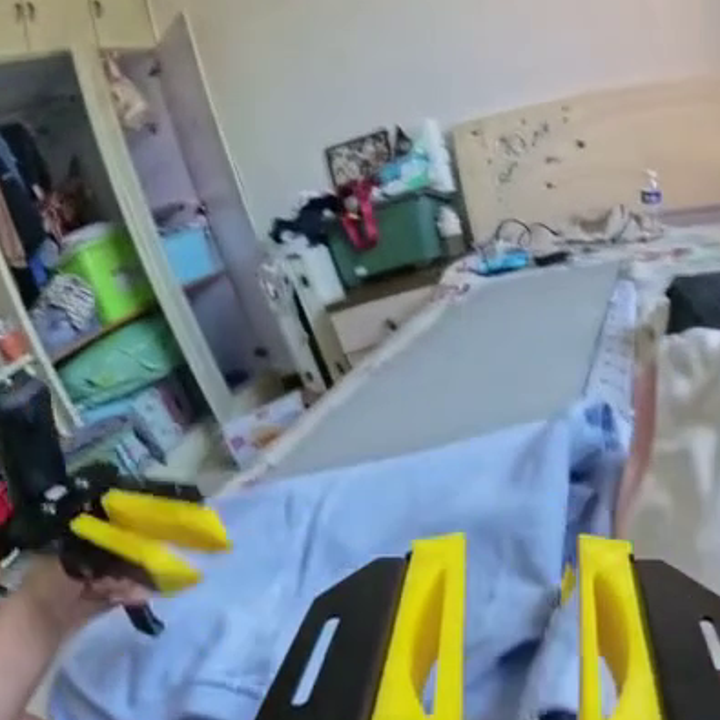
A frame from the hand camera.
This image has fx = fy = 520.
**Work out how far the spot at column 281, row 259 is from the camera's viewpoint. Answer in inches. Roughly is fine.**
The spot at column 281, row 259 sits about 105 inches away.

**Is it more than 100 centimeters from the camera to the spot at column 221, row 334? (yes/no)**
yes

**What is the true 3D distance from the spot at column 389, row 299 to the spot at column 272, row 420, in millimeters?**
Roughly 824 millimeters.

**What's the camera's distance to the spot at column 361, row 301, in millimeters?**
Somewhere near 2511 millimeters.

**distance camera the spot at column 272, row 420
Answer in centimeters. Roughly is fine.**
Maybe 267 centimeters.

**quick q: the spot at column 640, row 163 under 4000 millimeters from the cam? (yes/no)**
yes

